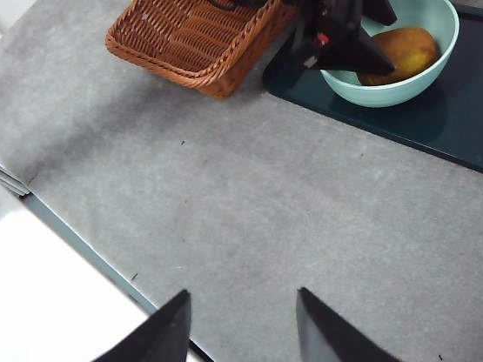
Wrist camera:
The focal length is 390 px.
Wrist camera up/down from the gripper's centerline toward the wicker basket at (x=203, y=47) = Up
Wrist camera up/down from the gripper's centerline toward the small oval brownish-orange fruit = Up
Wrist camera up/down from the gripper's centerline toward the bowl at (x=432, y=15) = Up
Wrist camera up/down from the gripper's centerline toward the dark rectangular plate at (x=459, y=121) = Up
